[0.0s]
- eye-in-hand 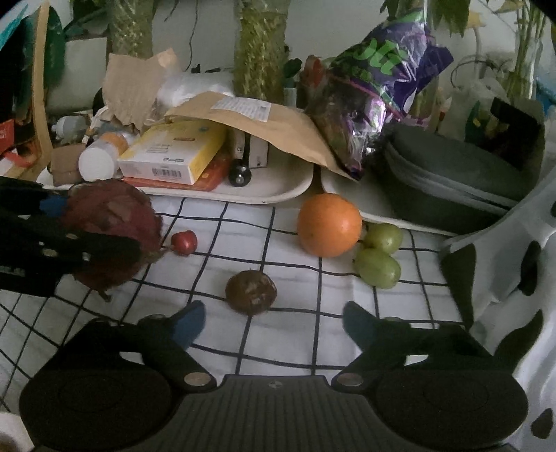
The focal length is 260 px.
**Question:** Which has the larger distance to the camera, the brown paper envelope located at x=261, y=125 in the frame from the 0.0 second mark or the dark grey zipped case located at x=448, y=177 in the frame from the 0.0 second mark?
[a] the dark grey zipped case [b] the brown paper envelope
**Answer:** b

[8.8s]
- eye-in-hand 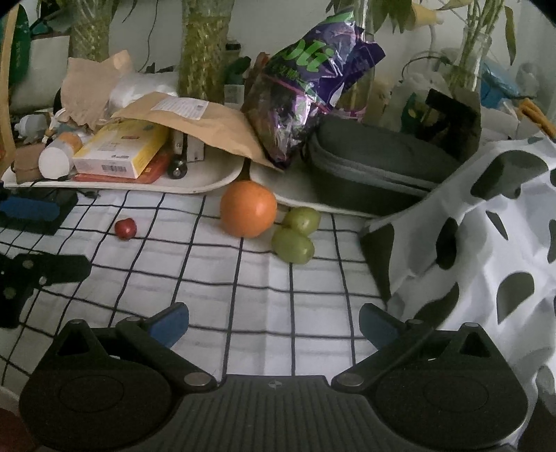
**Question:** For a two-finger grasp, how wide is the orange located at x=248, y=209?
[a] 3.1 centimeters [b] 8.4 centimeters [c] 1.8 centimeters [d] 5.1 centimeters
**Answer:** d

